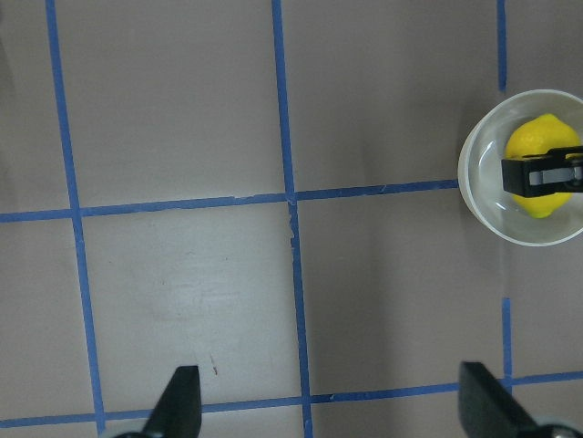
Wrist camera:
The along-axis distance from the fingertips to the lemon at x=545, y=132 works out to 27 centimetres.
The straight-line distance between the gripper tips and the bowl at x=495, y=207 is 38 centimetres.
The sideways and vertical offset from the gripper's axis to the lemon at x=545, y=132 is 24 centimetres right and 12 centimetres up.
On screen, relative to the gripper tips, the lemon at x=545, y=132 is higher.
